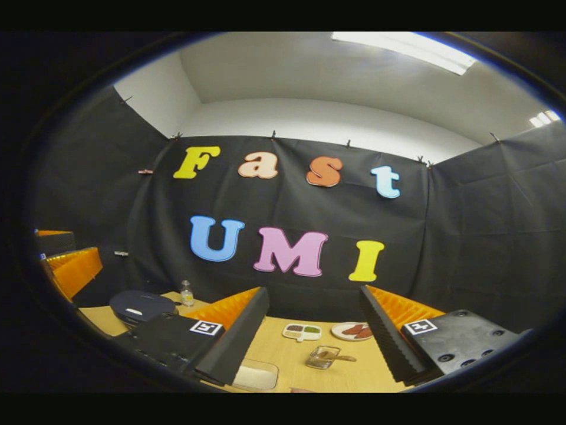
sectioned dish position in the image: 301,331
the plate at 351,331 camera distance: 60cm
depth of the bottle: 70cm
